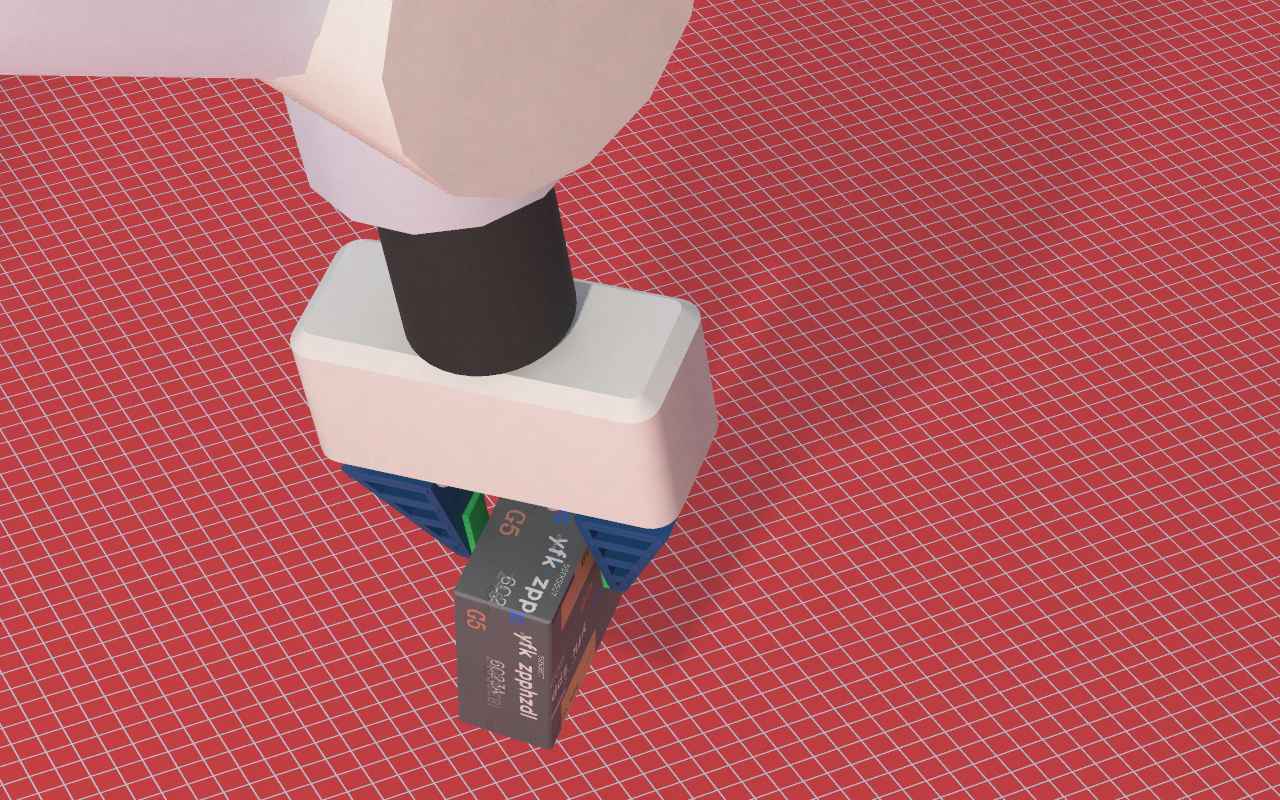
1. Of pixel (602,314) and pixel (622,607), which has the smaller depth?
pixel (602,314)
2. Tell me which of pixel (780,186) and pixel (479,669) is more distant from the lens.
pixel (780,186)
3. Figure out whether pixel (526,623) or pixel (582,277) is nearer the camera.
pixel (526,623)
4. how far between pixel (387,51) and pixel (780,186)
0.648 m
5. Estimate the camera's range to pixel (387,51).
0.795 m
